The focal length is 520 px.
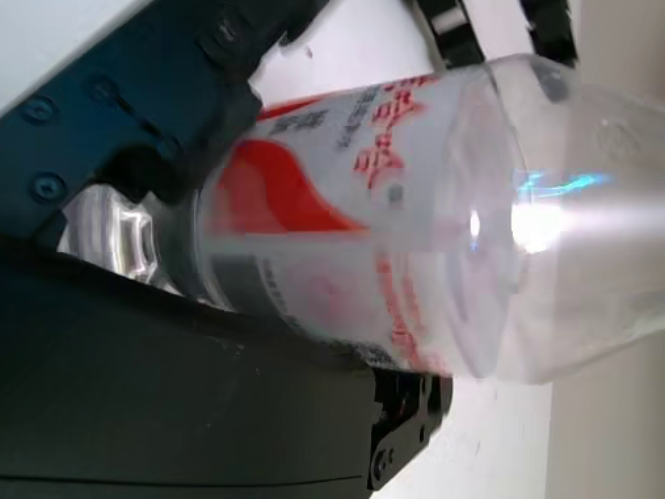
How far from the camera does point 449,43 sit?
12.83 inches

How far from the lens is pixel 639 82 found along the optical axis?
2.144ft

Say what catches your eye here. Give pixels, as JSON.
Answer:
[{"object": "bottle", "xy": [461, 243]}]

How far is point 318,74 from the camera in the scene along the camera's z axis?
9.39 inches

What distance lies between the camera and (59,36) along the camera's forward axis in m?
0.141

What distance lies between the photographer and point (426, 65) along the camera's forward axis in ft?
1.102
